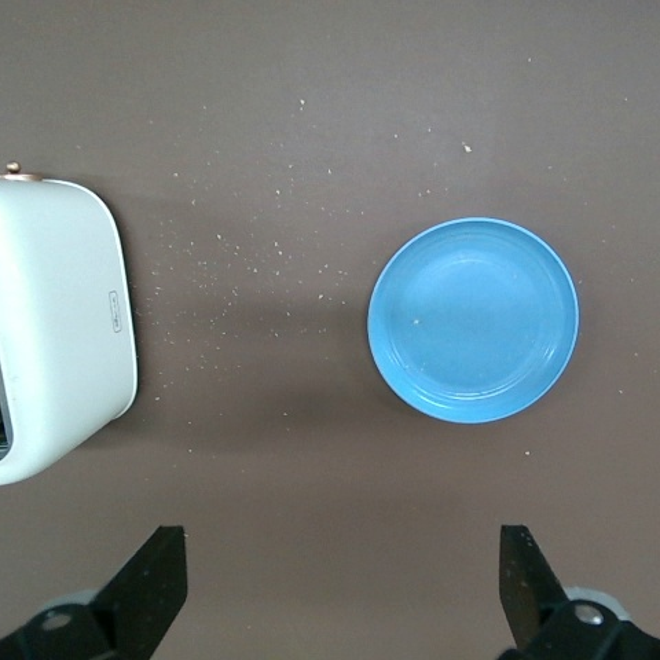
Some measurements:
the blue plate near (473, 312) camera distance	52 cm
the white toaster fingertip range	31 cm
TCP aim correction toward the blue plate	right: 10 cm, then up: 5 cm
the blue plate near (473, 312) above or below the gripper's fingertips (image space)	above
